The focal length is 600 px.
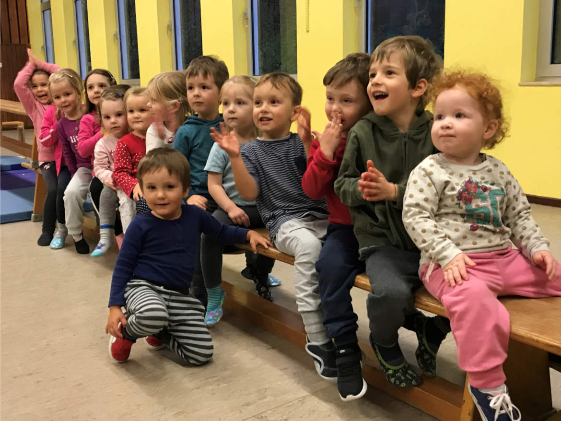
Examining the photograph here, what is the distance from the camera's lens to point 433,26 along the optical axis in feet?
18.6

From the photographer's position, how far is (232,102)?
276 cm

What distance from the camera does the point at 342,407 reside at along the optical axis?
2.03 metres

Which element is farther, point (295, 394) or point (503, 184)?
point (295, 394)

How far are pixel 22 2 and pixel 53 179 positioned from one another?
11.9m

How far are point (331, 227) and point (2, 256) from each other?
9.30 ft

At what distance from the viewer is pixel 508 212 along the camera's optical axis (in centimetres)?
183

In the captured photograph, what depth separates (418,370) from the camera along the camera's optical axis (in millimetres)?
2039

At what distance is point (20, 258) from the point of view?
13.4 feet

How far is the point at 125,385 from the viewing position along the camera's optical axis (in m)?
2.25

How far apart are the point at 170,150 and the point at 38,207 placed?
3.21m

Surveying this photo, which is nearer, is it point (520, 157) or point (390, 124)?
point (390, 124)

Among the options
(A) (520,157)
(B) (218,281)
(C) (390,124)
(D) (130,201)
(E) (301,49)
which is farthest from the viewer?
(E) (301,49)

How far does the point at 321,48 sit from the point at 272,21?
5.04ft

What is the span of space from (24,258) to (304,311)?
2684 mm

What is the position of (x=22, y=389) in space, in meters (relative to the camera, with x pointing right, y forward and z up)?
(-0.96, 2.23, -0.66)

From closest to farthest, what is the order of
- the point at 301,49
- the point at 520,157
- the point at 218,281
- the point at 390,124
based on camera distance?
the point at 390,124 → the point at 218,281 → the point at 520,157 → the point at 301,49

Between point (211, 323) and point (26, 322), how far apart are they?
0.92m

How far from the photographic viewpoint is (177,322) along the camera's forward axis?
2432 mm

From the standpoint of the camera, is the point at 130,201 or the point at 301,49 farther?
the point at 301,49

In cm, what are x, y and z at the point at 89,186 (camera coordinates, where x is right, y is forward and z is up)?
(-129, 405, 16)

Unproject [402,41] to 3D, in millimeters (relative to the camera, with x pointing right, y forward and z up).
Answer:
(403, 1988, 558)

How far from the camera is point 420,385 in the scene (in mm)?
1949
